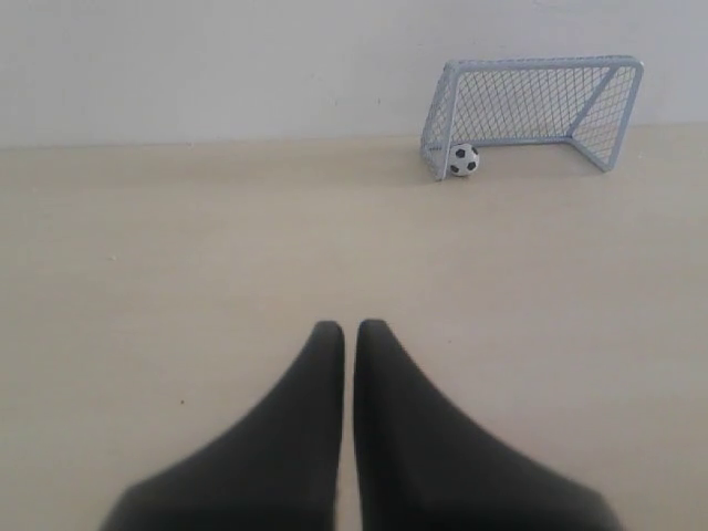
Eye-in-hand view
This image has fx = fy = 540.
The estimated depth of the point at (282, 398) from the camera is 8 cm.
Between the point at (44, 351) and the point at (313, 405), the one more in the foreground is the point at (313, 405).
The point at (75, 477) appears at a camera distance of 29 cm.
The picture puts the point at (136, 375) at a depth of 35 cm.
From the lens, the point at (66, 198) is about 55 cm away.
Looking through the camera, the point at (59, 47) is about 58 cm away.
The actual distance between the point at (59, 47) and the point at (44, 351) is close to 36 cm.
